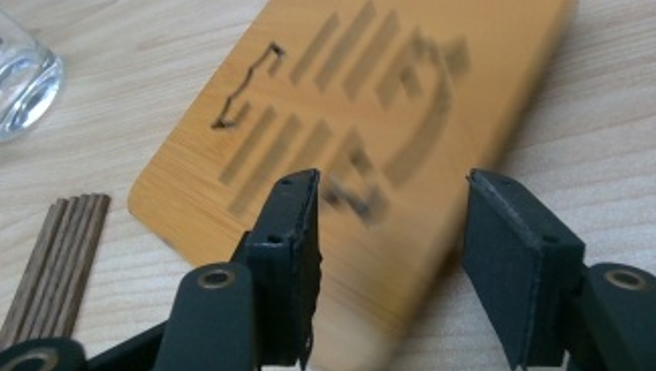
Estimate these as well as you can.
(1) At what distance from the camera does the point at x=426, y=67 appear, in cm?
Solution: It's roughly 13.8 cm from the lens.
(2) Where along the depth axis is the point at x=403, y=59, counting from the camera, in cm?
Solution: Maybe 14.7 cm.
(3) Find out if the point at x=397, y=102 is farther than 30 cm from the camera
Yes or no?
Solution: no
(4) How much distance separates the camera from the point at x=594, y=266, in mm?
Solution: The depth is 67 mm.
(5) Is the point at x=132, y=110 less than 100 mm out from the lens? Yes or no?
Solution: no
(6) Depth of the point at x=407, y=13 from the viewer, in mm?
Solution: Estimated at 159 mm.
